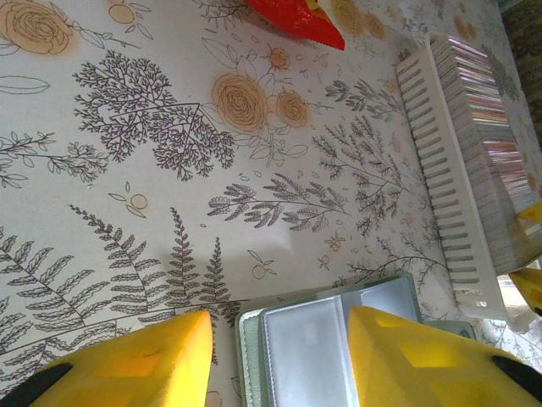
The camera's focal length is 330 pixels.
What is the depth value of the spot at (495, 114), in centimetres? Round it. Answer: 31 centimetres
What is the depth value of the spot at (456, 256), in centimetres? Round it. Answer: 29 centimetres
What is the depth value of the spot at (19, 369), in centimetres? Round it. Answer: 12 centimetres
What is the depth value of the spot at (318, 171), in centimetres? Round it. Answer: 23 centimetres
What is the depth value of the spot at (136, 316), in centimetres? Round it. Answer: 14 centimetres
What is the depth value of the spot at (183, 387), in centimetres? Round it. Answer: 7 centimetres
